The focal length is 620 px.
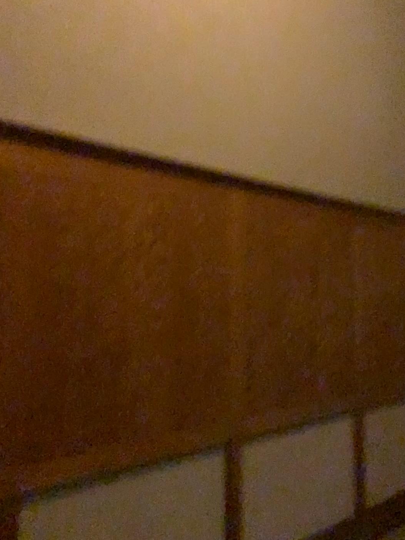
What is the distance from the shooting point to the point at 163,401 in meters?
2.85

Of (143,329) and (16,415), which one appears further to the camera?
(143,329)

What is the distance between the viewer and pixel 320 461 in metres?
3.78

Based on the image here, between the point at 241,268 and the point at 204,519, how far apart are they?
125cm

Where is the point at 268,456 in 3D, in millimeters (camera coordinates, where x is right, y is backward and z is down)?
(358, -3419, 1012)

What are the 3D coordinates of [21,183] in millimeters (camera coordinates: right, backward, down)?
(-678, -2333, -323)

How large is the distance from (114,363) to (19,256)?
2.06 feet

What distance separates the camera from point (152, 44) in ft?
9.38

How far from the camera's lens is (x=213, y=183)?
3.11m

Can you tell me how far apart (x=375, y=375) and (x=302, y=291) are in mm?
1033

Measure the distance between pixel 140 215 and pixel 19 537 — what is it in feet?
4.42

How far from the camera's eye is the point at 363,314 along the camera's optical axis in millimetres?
4109

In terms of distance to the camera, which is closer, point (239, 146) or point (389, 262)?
point (239, 146)

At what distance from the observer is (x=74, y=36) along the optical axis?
2.54 meters

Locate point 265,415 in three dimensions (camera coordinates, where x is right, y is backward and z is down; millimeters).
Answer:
(340, -3383, 786)

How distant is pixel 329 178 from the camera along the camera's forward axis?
12.7 ft

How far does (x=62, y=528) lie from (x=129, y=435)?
1.43 feet

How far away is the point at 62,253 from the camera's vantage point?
2.46 meters

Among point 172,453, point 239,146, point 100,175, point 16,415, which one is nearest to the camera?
point 16,415

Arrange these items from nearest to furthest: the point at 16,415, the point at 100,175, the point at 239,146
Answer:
the point at 16,415 < the point at 100,175 < the point at 239,146

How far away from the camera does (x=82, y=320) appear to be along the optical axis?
2530 millimetres

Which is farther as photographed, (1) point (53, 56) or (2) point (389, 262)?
(2) point (389, 262)

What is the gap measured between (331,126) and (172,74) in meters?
1.40
